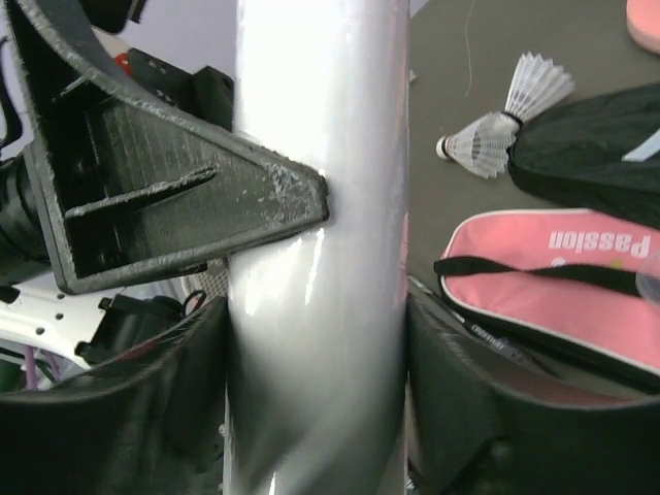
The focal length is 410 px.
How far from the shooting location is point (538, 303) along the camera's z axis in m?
0.32

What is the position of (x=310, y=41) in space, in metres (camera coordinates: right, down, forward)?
(-0.005, -0.058, 0.111)

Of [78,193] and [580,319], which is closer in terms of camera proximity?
[78,193]

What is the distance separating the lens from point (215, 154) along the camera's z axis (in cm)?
11.4

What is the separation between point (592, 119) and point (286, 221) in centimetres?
35.7

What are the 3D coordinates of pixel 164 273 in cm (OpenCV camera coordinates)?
(-4.9, 0.7, 11.9)

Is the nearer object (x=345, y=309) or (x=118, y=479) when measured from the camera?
(x=118, y=479)

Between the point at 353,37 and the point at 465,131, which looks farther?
the point at 465,131

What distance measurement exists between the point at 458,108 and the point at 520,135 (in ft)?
0.41

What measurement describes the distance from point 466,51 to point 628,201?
344 millimetres

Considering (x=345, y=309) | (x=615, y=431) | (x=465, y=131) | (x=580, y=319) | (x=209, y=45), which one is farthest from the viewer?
(x=209, y=45)

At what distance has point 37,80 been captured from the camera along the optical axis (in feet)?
0.40

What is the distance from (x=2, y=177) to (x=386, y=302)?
181mm

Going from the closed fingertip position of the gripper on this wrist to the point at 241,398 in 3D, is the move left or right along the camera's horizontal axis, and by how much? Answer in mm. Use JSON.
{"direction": "left", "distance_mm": 22}

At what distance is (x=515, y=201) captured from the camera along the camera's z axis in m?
0.39

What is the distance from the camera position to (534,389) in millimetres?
71

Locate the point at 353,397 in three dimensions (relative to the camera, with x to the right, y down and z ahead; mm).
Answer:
(6, 40, 111)

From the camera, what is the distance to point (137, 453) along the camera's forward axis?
6.9 centimetres

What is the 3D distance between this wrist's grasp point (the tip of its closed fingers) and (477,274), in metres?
0.24

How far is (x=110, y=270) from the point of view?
4.67 inches

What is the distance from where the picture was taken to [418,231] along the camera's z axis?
43.3cm

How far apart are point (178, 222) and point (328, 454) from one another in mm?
79

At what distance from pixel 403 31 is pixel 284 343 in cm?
9.9

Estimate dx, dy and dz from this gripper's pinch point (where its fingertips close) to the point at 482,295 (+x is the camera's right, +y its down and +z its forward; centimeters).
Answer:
(13.3, 1.8, 19.4)

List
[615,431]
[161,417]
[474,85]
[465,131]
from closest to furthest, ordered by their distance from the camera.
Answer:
[615,431]
[161,417]
[465,131]
[474,85]

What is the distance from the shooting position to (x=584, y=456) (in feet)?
0.17

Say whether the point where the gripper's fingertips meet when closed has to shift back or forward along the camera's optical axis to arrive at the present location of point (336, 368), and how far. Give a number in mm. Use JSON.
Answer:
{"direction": "back", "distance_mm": 39}
